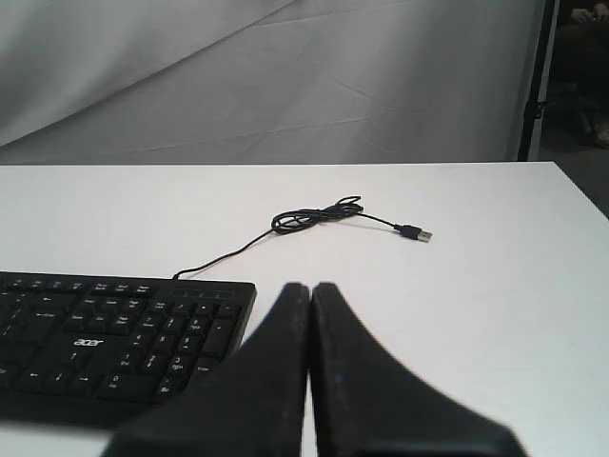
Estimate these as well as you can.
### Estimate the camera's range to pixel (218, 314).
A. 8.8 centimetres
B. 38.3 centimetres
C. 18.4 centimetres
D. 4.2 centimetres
B.

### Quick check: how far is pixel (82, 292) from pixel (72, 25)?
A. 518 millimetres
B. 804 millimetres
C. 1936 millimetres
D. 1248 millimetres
B.

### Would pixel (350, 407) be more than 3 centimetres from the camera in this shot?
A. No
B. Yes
B.

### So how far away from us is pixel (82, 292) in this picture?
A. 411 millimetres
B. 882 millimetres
A.

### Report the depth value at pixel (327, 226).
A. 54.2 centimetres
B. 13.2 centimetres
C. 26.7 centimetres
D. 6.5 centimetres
A.

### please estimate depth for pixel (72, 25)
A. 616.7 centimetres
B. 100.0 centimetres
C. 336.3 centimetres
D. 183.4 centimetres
B.

